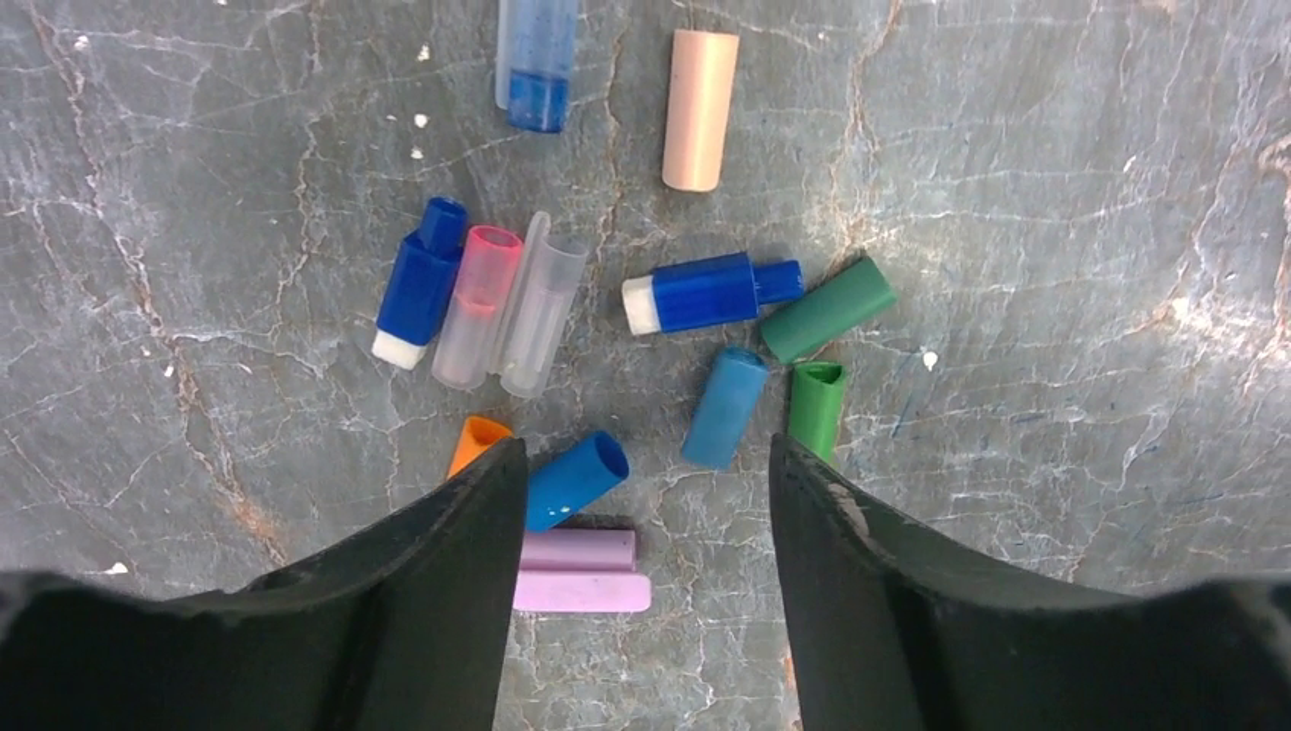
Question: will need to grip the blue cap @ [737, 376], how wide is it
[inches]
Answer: To fit around the blue cap @ [737, 376], the fingers should spread 0.5in.

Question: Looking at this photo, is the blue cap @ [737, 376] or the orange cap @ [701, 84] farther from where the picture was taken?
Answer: When the blue cap @ [737, 376] and the orange cap @ [701, 84] are compared by camera distance, the farther is the blue cap.

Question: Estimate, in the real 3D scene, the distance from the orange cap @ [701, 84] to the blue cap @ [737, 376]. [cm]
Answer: The orange cap @ [701, 84] and the blue cap @ [737, 376] are 6.5cm apart.

